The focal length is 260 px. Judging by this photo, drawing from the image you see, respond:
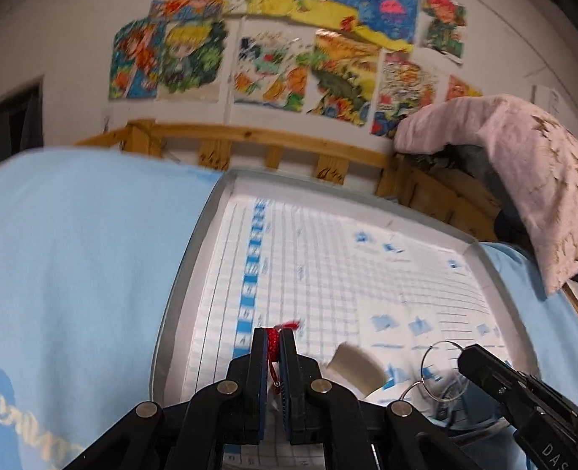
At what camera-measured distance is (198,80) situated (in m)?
0.820

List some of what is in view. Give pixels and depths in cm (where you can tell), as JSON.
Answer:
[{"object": "red cord bracelet", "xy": [272, 343]}, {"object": "thin wire ring", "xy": [441, 370]}, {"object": "grey tray", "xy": [174, 296], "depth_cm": 13.7}, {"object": "blue bedsheet", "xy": [65, 263], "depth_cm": 12.6}]

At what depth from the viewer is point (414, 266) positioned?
255 millimetres

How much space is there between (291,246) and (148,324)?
0.132m

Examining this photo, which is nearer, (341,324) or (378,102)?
(341,324)

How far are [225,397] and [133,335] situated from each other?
102 mm

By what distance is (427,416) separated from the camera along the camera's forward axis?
0.133 metres

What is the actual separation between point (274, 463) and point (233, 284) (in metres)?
0.126

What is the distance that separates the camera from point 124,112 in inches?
33.02

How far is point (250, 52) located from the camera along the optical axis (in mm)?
784

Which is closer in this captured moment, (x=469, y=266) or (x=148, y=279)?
(x=148, y=279)

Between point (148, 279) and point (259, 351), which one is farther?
point (148, 279)

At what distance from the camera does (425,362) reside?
0.169 meters

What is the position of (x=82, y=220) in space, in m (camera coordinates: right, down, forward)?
(-0.155, -0.017, 0.151)

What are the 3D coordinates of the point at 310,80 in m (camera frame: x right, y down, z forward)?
(0.086, -0.581, 0.845)

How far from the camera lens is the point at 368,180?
39.77 inches

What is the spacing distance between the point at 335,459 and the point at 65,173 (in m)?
0.270

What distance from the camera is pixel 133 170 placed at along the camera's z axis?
21.4cm
